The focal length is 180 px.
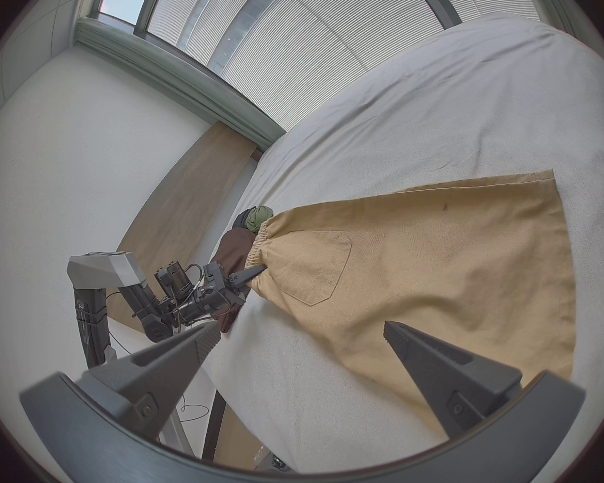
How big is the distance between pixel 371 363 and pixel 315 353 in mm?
105

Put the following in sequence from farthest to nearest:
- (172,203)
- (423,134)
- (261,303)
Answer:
(172,203), (261,303), (423,134)

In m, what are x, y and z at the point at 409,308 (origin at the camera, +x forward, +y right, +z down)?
(0.145, 0.100, 0.064)

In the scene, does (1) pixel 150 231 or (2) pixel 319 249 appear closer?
(2) pixel 319 249

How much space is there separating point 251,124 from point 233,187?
1.690ft

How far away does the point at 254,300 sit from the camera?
41.4cm

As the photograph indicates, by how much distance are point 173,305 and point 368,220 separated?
0.378 m

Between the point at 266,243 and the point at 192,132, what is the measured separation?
1328mm

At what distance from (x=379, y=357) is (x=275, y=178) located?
0.758 metres

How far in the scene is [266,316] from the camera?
35.3 centimetres

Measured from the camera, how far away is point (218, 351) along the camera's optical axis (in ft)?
1.392

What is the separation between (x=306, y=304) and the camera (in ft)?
0.795

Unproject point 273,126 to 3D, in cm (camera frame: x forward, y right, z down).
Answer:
(119.3, -21.6, -88.0)

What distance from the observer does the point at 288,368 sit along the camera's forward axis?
0.246 meters

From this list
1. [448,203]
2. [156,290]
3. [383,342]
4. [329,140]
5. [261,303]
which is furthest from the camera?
[156,290]

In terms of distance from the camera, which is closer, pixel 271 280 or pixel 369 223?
pixel 369 223

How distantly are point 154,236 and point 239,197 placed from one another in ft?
2.006

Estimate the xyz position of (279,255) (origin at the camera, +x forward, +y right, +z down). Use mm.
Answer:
(313, -41, 24)

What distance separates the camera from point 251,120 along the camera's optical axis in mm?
1127

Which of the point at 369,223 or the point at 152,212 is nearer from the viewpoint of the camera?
the point at 369,223

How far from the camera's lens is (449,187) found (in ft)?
0.542

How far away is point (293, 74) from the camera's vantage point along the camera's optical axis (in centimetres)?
87.8

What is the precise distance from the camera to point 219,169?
1.108 metres
